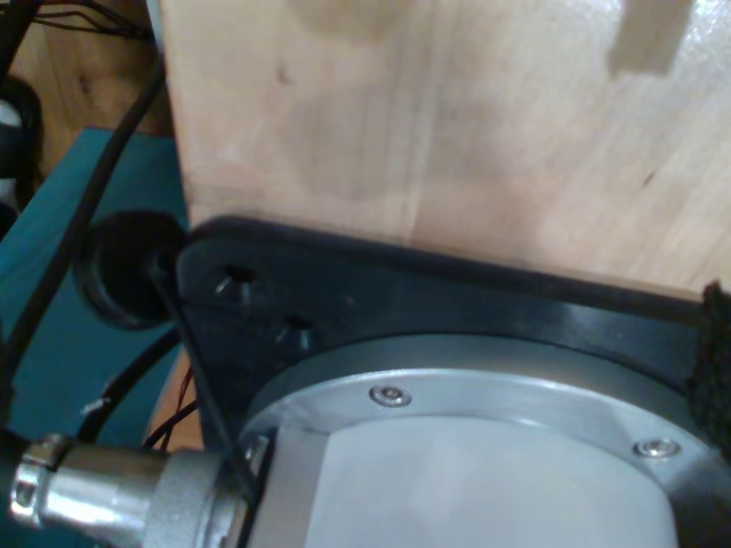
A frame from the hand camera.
deeper of the spot at (367, 29) and the black mounting plate at (343, 309) ... The black mounting plate at (343, 309)
the black mounting plate at (343, 309)–the wooden board at (433, 126) distance ... 4.2 cm
depth margin the spot at (423, 525) over the wooden board at (433, 126) ... 2.3 cm
the spot at (379, 177) → the spot at (367, 29) length ... 2.5 cm
camera-to-spot at (378, 186) distance ... 11.2 cm
nearest to cam (the spot at (265, 47)|the spot at (178, 522)) ... The spot at (265, 47)
the spot at (379, 177) z distance from camera ... 11.0 cm
the spot at (700, 49) observed depth ... 8.6 cm
